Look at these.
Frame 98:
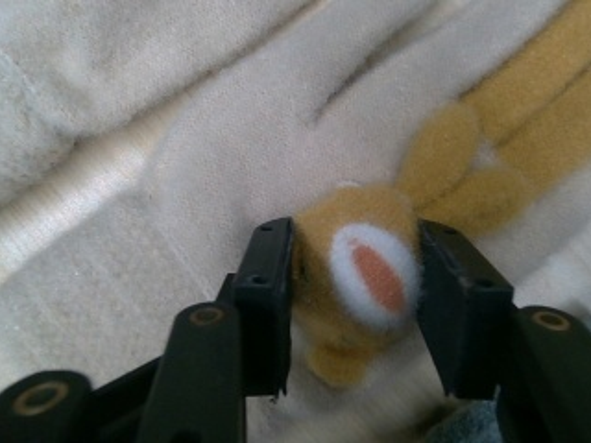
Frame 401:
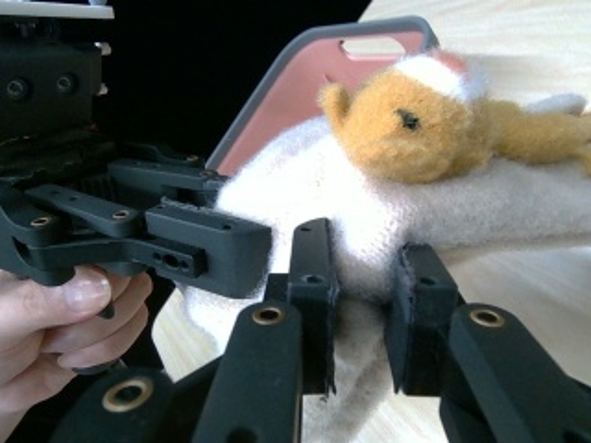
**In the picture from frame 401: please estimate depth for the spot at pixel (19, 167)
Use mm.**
149 millimeters from the camera.

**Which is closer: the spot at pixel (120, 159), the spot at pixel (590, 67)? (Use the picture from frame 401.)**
The spot at pixel (120, 159) is closer.

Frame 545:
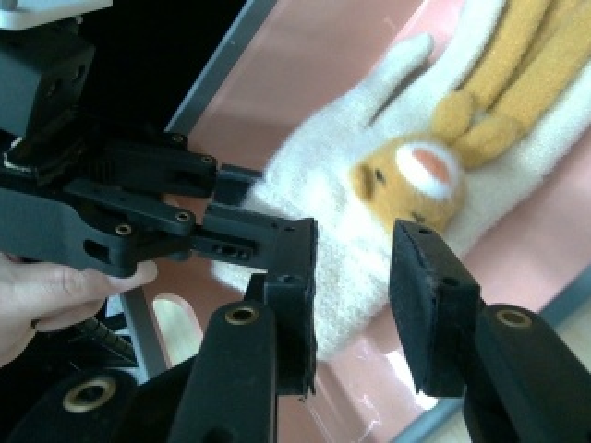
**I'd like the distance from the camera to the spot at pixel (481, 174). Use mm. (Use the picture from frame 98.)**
Roughly 93 millimeters.

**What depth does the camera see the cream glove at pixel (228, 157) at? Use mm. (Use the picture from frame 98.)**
Somewhere near 121 millimeters.

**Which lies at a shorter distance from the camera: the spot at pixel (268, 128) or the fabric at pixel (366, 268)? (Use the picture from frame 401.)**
The fabric at pixel (366, 268) is closest.

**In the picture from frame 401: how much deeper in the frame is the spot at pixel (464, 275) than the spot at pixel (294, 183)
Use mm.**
Depth difference is 156 millimeters.

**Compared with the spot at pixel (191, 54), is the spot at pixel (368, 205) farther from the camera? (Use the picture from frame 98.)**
no

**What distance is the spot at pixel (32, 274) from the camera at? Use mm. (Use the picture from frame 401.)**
The camera is 131 millimeters from the spot at pixel (32, 274).

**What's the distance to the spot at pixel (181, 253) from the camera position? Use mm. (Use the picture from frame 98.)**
Maybe 120 millimeters.

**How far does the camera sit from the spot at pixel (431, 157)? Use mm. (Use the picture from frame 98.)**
The spot at pixel (431, 157) sits about 93 millimeters away.

